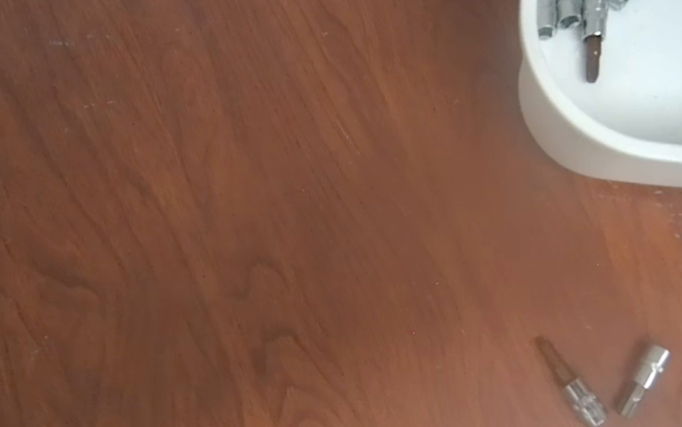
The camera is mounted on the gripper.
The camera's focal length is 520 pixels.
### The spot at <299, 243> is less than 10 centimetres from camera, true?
No.

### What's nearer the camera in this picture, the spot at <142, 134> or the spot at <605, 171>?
The spot at <605, 171>.

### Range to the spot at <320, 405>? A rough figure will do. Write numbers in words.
Twenty-four centimetres.

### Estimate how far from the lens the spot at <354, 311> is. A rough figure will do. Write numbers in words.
Twenty-four centimetres.

